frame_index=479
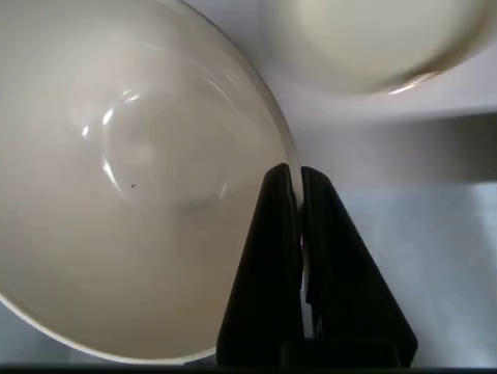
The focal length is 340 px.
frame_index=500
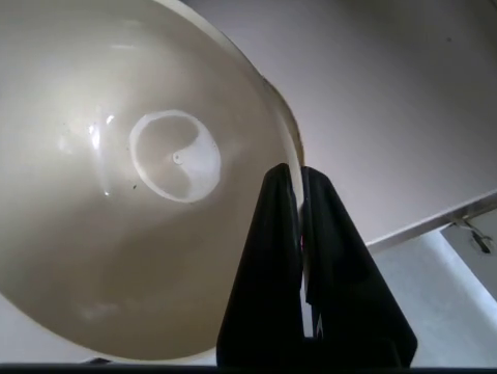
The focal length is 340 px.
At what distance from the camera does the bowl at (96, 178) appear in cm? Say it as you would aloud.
Eighteen centimetres

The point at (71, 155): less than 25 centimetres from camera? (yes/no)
Yes

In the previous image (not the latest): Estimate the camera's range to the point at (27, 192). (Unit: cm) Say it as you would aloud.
Sixteen centimetres

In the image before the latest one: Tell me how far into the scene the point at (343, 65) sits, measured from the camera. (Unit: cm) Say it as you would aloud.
Twenty-five centimetres

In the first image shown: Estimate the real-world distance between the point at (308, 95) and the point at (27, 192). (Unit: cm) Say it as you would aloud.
Nineteen centimetres

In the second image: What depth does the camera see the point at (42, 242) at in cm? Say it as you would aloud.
Seventeen centimetres

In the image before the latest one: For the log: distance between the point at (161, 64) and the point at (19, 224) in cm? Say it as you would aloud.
Ten centimetres

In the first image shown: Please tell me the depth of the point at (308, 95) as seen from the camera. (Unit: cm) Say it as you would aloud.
Twenty-six centimetres

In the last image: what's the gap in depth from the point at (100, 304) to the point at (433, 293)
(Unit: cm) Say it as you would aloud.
Thirty-five centimetres

